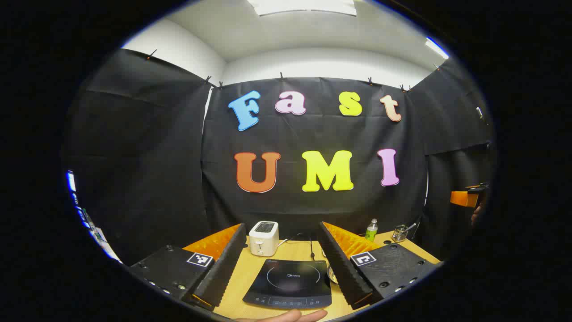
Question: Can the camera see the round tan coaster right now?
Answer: nope

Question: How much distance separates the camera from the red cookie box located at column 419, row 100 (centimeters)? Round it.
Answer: I'd need a view that shows the red cookie box, and this one doesn't.

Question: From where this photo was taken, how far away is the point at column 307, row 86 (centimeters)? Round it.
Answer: roughly 98 centimeters

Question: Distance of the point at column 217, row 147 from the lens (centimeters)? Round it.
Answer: roughly 94 centimeters

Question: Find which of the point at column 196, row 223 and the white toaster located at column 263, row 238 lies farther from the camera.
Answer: the point at column 196, row 223

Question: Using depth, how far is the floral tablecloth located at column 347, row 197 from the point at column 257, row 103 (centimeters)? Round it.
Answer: I can't answer that: there isn't a floral tablecloth in the photo.

